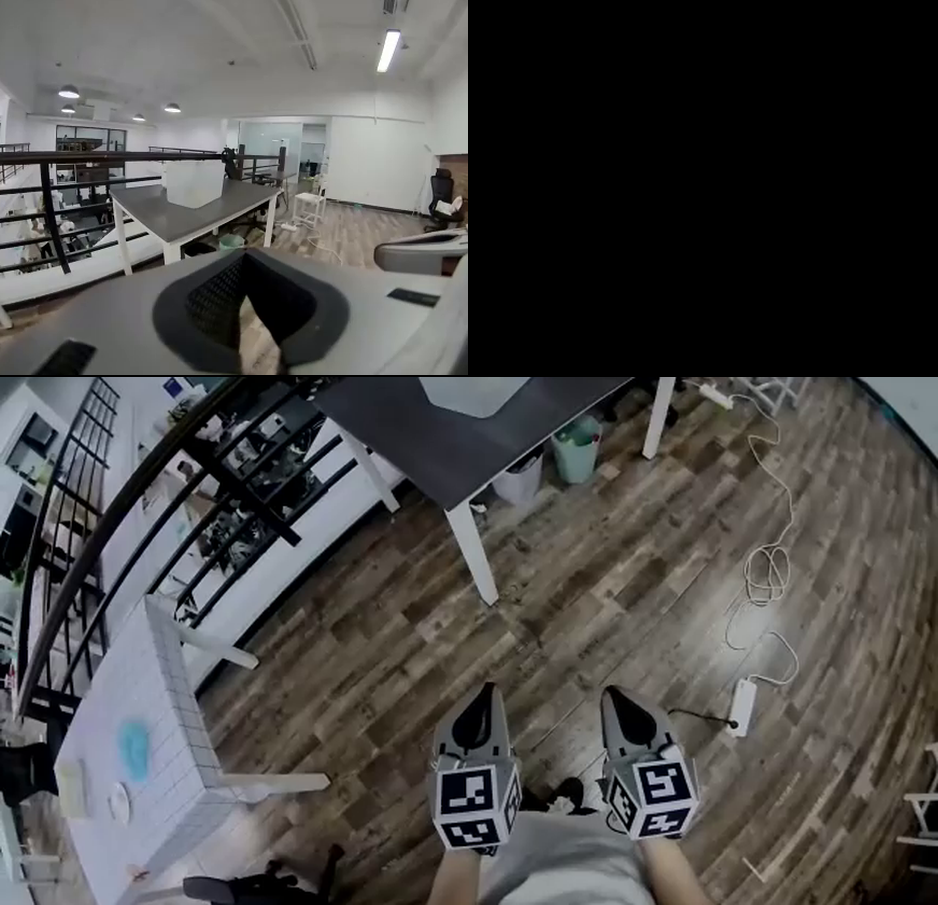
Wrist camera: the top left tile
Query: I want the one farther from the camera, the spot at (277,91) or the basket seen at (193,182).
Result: spot at (277,91)
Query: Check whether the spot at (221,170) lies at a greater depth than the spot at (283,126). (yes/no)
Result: no
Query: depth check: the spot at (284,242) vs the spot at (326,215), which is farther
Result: spot at (326,215)
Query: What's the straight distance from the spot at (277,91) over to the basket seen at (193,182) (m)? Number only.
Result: 4.29
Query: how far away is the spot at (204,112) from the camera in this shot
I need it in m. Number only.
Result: 5.24
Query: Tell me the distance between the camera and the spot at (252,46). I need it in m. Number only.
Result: 2.87
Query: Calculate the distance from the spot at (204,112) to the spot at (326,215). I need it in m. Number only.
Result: 4.82
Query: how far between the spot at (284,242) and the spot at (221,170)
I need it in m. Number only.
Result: 1.40
